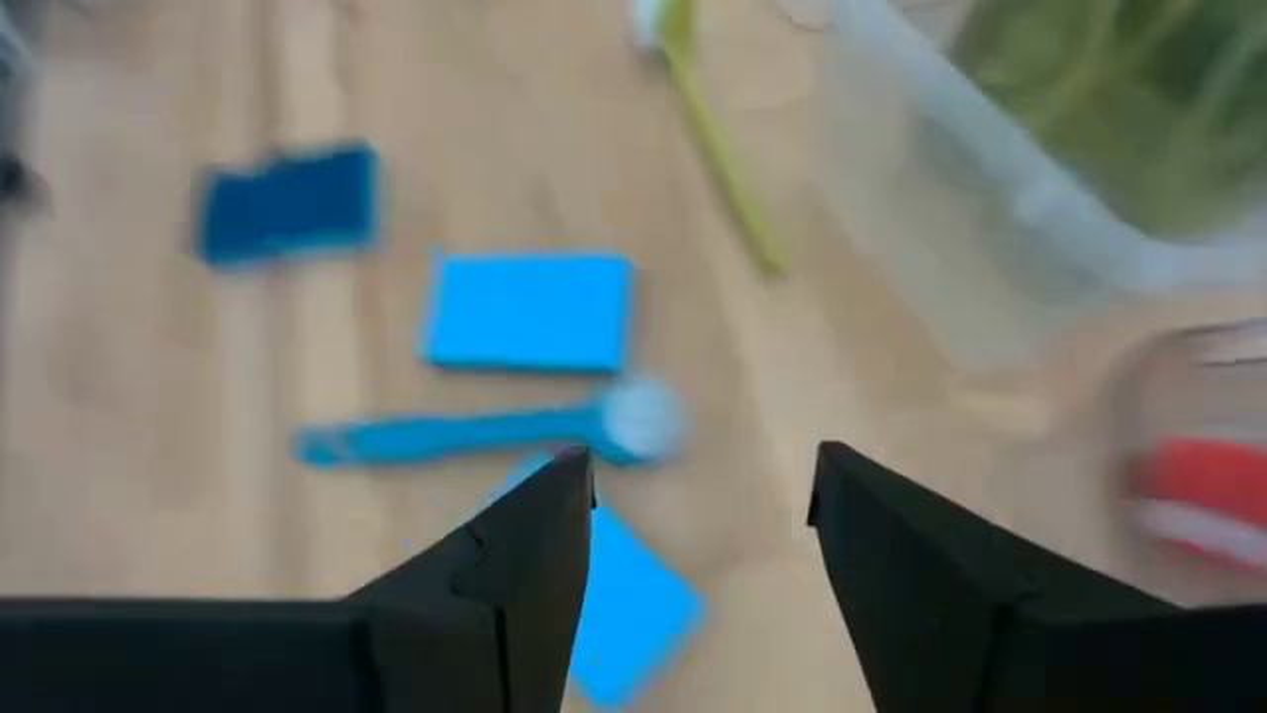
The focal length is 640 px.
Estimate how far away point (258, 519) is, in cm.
32.7
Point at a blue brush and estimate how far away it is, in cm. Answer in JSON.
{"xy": [630, 422], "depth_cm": 28.9}
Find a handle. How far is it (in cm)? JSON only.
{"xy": [410, 438], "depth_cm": 31.5}
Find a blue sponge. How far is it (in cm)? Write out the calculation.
Pixel: (292, 208)
Edges: (200, 218), (376, 193)
Size in pixels = √((376 - 200)² + (218 - 193)²) = 178 px
Real size ≈ 10.9 cm
Distance = focal length · real size / size in pixels = 640 · 10.9 / 178 = 39.2 cm
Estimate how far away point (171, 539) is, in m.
0.328
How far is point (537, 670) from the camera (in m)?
0.072
